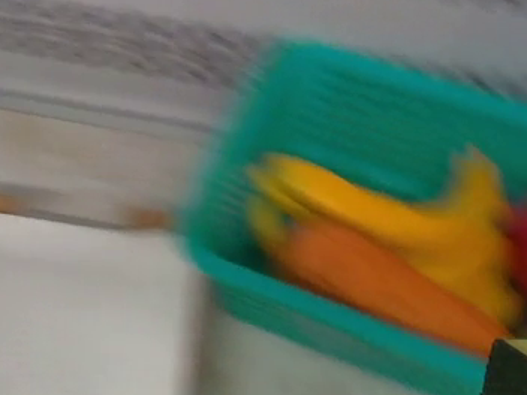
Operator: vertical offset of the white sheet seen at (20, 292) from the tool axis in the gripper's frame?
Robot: down: 19.1 cm
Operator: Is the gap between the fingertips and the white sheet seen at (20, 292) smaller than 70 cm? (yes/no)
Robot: yes
